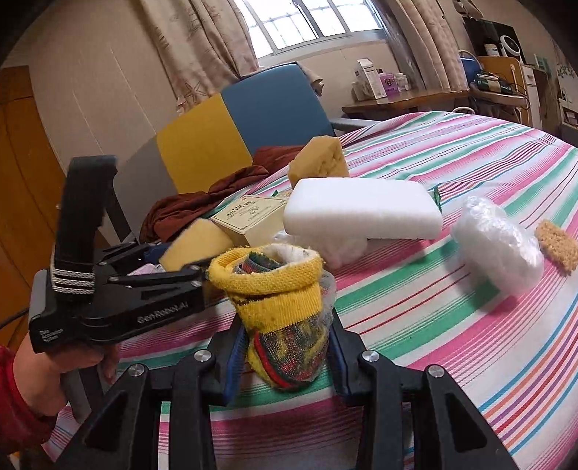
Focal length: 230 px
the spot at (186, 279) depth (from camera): 144 millimetres
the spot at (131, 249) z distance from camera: 181 millimetres
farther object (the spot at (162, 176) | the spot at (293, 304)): the spot at (162, 176)
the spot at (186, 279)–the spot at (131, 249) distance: 91 millimetres
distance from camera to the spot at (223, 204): 424 millimetres
